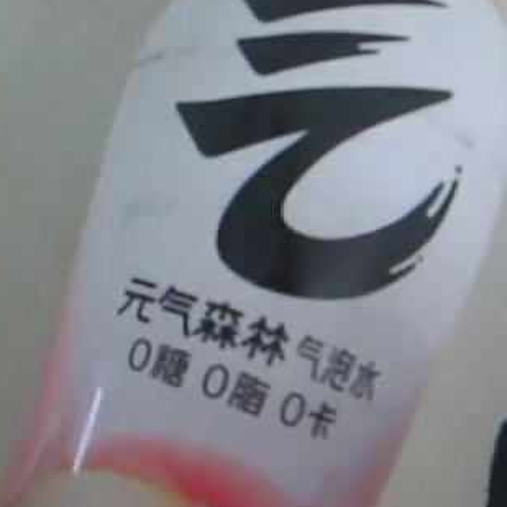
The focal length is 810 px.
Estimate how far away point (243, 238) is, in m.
0.111
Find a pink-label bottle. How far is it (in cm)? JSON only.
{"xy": [301, 301], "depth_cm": 11.0}
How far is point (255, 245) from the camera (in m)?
0.111
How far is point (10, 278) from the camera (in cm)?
17.9
